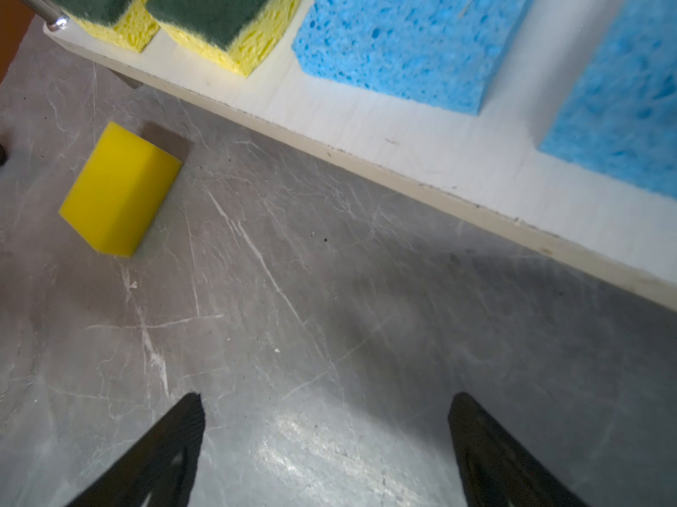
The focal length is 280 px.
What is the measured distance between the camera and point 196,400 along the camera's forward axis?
0.090m

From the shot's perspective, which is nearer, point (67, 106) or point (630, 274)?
point (630, 274)

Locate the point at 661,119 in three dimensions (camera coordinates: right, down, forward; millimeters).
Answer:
(74, -29, 66)

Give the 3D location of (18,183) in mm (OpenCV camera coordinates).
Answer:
(-363, -74, 309)

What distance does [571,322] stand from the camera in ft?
0.430

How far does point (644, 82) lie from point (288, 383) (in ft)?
0.584

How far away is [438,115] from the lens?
10.0 cm

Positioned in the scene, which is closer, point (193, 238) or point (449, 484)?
point (449, 484)

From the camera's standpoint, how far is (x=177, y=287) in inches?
8.09

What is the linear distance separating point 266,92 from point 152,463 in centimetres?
13.1

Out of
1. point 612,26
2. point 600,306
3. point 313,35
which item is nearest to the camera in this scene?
point 612,26

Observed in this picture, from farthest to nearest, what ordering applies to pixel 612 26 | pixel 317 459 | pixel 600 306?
1. pixel 317 459
2. pixel 600 306
3. pixel 612 26

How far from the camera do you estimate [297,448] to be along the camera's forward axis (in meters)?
0.158

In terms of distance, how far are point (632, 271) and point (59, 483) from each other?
343 millimetres

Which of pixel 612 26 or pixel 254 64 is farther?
pixel 254 64

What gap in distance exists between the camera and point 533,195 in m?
0.086

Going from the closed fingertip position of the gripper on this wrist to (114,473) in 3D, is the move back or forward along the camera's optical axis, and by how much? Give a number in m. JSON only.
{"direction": "back", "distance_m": 0.033}

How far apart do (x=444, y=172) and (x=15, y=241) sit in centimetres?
42.0

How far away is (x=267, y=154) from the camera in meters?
0.204

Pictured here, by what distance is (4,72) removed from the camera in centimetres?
38.5

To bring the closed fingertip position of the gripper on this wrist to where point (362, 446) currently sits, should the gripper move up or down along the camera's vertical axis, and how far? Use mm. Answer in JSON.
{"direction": "down", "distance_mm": 44}

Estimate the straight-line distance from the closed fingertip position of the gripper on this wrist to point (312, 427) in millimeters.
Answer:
75

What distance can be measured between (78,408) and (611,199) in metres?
0.328

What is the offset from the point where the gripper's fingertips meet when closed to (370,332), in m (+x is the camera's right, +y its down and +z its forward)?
(0.021, -0.008, 0.062)

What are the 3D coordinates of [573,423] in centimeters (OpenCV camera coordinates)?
(9.8, 6.7, 12.4)

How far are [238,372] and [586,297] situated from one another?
0.186m

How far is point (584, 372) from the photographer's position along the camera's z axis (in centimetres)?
12.6
